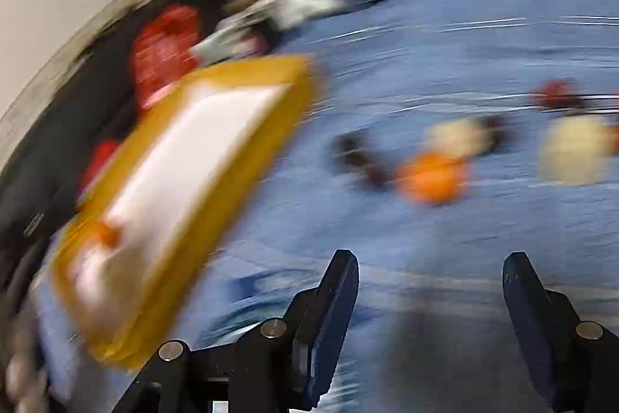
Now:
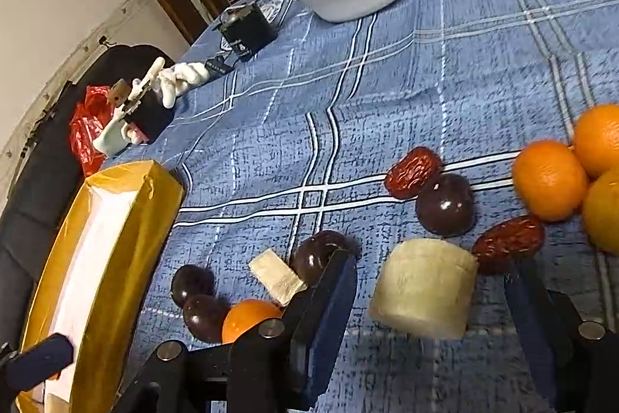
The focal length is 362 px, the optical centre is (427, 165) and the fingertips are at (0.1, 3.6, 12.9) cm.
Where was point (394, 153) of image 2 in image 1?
[535, 83]
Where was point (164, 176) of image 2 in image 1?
[311, 71]
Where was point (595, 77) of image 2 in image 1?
out of view
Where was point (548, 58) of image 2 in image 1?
out of view
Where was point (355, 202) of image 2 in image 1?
[510, 107]
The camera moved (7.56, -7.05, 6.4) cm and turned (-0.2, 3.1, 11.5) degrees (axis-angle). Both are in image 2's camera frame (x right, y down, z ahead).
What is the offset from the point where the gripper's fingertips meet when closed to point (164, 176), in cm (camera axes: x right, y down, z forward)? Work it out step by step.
In image 1: (311, 71)
Lens distortion: too large to triangulate
Estimated depth ≈ 24.1 cm
Right of the camera ≈ -21.7 cm
Down from the camera ≈ 0.9 cm
From the fingertips = (right, down, depth) - fingertips = (-21.7, 0.9, 24.1) - (0.1, 3.6, 12.9) = (-21.8, -2.7, 11.2) cm
If I closed now, would that point be between the fingertips? no
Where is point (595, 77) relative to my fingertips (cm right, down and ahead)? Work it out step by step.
In image 1: out of view, so can't triangulate
Estimated depth ≈ 18.6 cm
Right of the camera ≈ 9.6 cm
Down from the camera ≈ -5.0 cm
From the fingertips = (right, down, depth) - fingertips = (9.6, -5.0, 18.6) - (0.1, 3.6, 12.9) = (9.5, -8.6, 5.7) cm
If I closed now, would that point be between the fingertips? no
